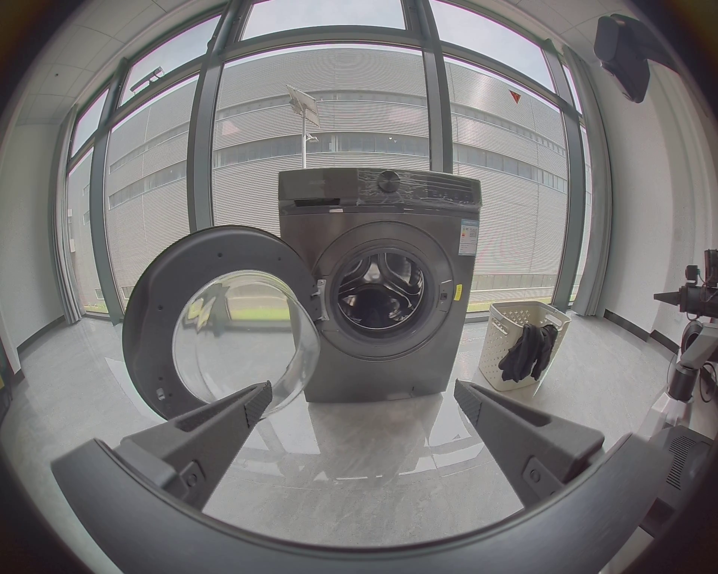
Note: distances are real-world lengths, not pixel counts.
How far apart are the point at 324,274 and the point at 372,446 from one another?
0.597 meters

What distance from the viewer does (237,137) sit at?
918 millimetres

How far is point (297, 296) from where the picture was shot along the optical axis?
1.512 ft

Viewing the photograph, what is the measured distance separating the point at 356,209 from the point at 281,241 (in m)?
0.210

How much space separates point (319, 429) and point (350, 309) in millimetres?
466

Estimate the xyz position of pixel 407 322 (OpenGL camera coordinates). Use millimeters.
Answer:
(169, -130, -662)

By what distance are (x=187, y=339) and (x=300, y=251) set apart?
1.142ft

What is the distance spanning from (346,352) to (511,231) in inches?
57.28

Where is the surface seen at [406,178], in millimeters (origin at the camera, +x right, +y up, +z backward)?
(129, 285, -474)

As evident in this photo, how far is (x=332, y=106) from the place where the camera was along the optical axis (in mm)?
898

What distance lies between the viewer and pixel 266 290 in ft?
1.241

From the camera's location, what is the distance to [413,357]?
2.161ft

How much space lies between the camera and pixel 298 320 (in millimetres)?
415

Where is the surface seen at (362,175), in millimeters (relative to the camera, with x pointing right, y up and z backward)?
(12, 284, -467)

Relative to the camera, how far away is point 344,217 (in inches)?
19.50

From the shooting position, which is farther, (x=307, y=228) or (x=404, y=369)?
(x=404, y=369)

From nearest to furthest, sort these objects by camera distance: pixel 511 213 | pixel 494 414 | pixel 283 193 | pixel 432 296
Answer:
pixel 494 414 < pixel 283 193 < pixel 432 296 < pixel 511 213

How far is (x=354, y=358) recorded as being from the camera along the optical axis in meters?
0.641

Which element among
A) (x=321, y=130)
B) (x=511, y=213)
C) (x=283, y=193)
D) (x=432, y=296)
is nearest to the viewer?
(x=283, y=193)

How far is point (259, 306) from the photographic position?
0.366m

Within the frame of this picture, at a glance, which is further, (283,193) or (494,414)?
(283,193)

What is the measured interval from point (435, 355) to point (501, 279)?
3.675 ft

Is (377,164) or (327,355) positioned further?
(377,164)
